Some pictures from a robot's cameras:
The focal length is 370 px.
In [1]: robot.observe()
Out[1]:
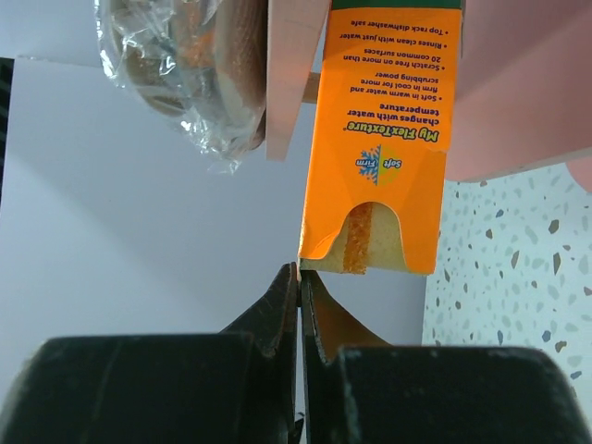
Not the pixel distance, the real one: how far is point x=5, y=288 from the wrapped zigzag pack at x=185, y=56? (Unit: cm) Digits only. 86.4
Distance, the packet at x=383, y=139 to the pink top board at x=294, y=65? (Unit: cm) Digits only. 4.5
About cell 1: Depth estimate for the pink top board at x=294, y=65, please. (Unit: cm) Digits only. 13.4
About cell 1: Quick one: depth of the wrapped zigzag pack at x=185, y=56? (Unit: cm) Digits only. 14.1
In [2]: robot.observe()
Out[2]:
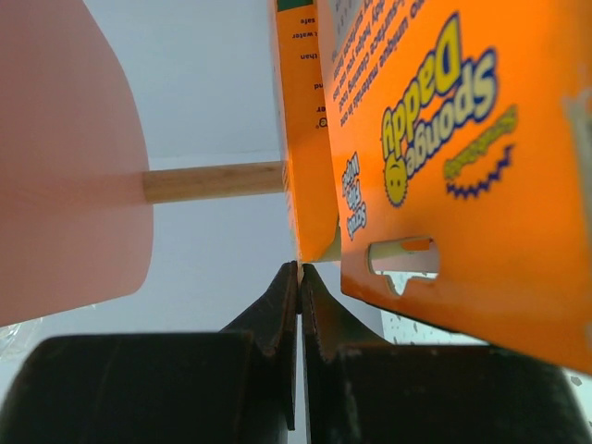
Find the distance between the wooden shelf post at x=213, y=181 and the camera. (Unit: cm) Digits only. 32.0
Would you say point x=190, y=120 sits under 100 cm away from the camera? yes
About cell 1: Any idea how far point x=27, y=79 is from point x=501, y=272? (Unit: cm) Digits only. 99.3
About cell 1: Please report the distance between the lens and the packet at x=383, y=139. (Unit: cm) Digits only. 12.1
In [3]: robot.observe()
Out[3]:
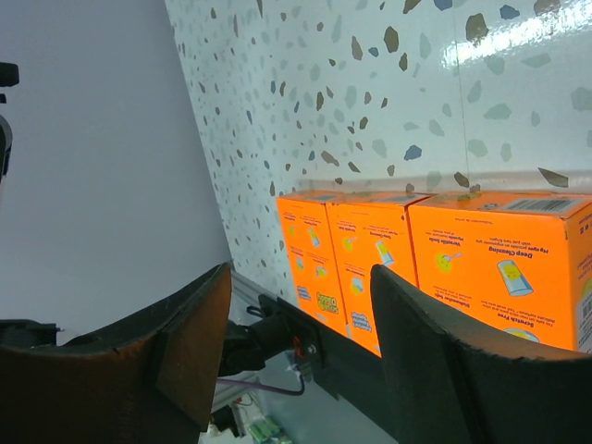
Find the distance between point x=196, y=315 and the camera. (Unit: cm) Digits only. 10.0
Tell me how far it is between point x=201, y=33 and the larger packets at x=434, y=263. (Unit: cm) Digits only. 53.3
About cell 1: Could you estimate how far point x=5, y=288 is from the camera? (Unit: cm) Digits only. 75.3
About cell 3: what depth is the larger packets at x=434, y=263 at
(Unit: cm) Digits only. 25.2
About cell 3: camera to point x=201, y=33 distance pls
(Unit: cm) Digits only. 57.8
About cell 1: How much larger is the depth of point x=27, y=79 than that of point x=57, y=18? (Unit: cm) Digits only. 12.2
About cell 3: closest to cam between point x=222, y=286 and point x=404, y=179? point x=222, y=286
